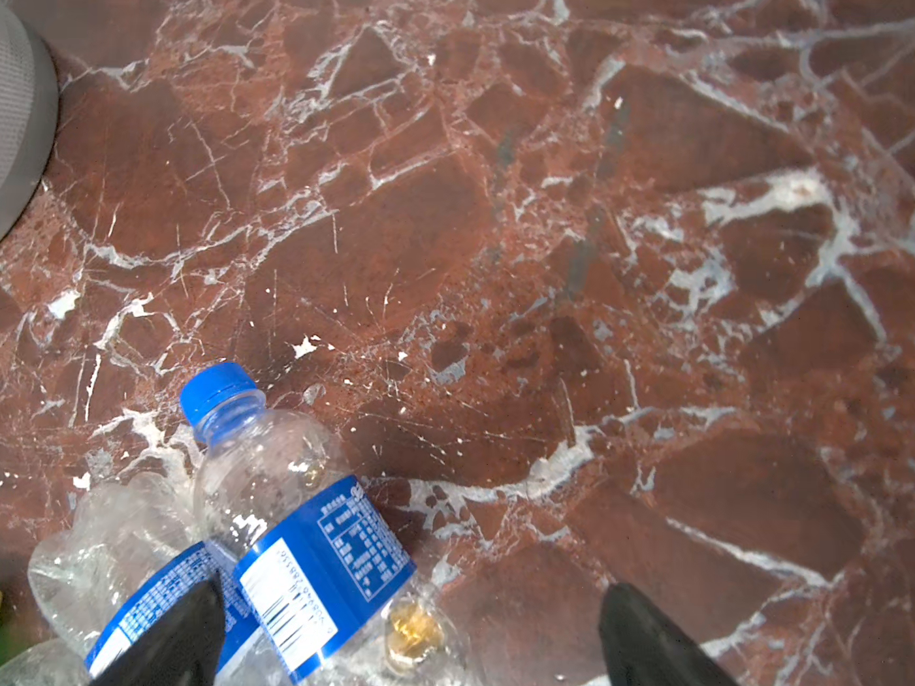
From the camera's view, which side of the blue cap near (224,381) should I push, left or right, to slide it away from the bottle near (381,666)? right
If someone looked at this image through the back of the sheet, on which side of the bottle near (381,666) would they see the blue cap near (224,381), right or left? right
